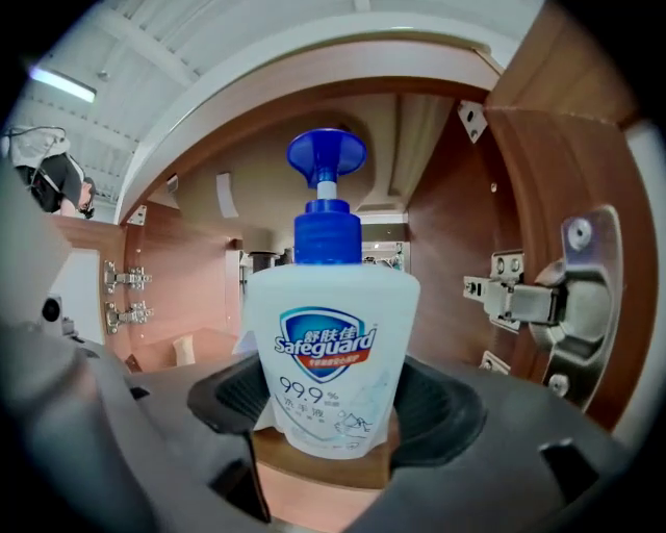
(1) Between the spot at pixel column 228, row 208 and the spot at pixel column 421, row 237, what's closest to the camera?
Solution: the spot at pixel column 228, row 208
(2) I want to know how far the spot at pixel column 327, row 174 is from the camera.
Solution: around 6.1 centimetres
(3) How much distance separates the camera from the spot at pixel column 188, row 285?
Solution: around 33.3 centimetres
